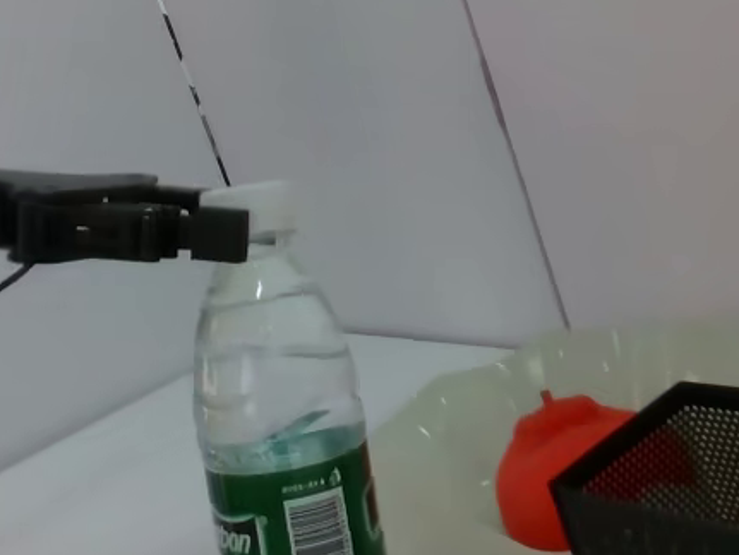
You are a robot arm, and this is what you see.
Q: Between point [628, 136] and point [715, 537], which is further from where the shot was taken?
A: Of point [715, 537] and point [628, 136], the more distant from the viewpoint is point [628, 136].
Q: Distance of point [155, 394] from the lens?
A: In this image, the depth of point [155, 394] is roughly 0.996 metres.
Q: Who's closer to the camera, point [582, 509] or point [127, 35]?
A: Comparing point [582, 509] with point [127, 35], the nearer to the camera is point [582, 509].
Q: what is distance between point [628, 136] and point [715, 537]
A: The vector from point [628, 136] to point [715, 537] has a length of 0.381 metres.
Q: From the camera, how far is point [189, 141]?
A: The camera is separated from point [189, 141] by 1.021 metres.
